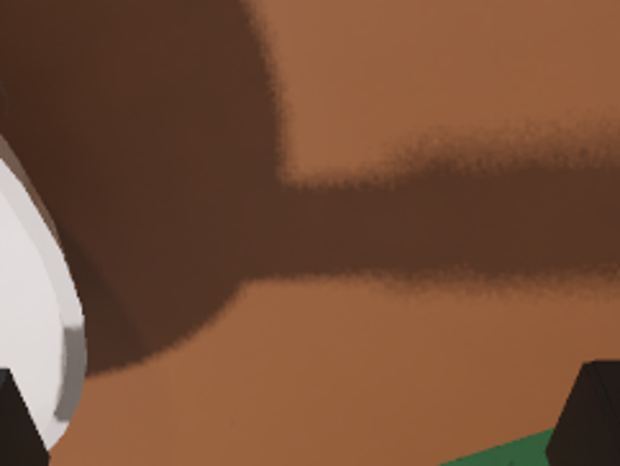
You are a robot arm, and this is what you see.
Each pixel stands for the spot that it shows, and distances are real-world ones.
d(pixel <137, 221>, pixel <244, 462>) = 8cm
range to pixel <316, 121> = 12cm
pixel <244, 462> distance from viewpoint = 18cm
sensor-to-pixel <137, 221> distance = 13cm
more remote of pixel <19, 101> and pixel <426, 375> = pixel <426, 375>
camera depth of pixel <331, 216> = 13cm
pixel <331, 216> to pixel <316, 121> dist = 2cm
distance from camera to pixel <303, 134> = 12cm
